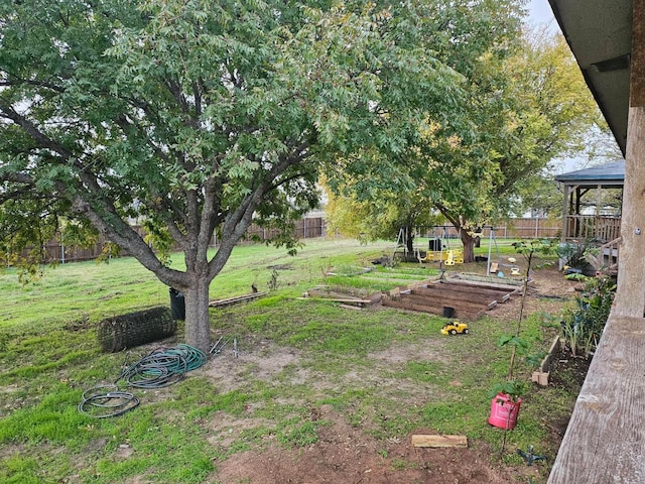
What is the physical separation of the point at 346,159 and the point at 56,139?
3825 millimetres

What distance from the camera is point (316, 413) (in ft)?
13.3

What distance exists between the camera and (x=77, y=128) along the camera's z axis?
18.5 ft

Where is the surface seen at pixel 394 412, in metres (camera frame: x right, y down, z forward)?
(0.71, 1.68, 4.03)

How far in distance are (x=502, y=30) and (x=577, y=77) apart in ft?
31.6

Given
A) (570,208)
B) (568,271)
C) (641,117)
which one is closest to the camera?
(641,117)

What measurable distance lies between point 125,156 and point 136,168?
0.20m

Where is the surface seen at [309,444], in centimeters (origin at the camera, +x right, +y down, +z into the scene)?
(-11, 172, 350)

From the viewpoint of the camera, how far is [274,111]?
4.06 metres

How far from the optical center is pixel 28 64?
448 centimetres

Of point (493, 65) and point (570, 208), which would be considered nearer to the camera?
point (493, 65)

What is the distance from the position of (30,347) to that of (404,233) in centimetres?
1204

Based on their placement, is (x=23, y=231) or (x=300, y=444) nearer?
(x=300, y=444)

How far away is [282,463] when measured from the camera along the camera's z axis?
322 cm

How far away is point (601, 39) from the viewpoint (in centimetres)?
191

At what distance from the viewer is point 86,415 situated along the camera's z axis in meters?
4.08

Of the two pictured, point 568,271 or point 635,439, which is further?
point 568,271

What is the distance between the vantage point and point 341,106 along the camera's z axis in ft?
13.8

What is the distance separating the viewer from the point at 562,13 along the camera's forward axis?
1608mm

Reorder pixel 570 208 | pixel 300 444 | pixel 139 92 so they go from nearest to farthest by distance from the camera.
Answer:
pixel 300 444
pixel 139 92
pixel 570 208

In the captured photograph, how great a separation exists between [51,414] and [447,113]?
5594 millimetres

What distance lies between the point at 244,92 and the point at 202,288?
2886mm

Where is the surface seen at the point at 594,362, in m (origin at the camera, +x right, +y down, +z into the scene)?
(0.87, 0.39, 1.32)
